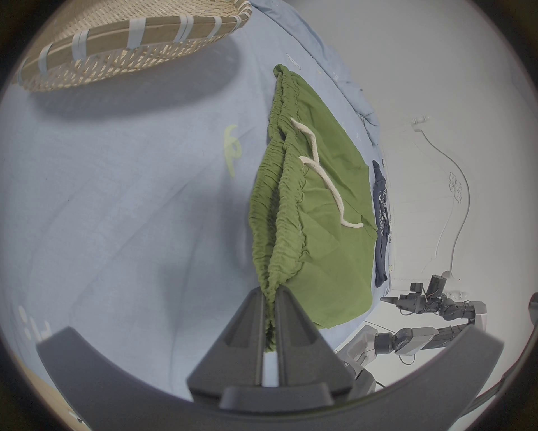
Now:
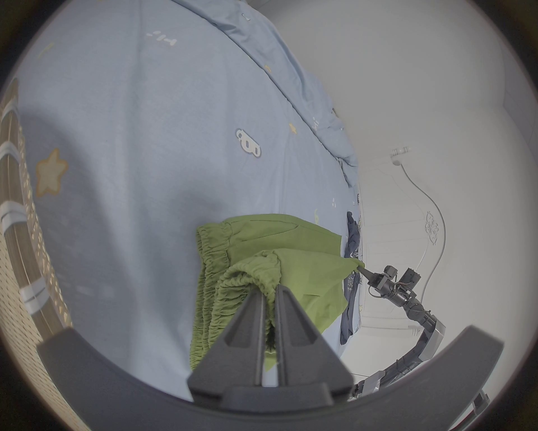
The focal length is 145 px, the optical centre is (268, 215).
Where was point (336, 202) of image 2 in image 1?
[360, 140]
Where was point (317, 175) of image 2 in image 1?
[341, 108]
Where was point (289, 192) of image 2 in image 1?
[321, 97]
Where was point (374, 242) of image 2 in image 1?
[400, 202]
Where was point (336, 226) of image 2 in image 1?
[363, 156]
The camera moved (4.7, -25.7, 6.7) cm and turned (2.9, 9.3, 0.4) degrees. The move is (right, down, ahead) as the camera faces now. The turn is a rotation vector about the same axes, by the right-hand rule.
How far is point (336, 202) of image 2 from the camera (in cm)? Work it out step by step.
Match in image 1: (360, 140)
Lens distortion: too large to triangulate
Depth ~ 54.5 cm
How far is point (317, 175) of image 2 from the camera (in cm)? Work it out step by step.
Match in image 1: (341, 108)
Lens distortion: too large to triangulate
Depth ~ 41.5 cm
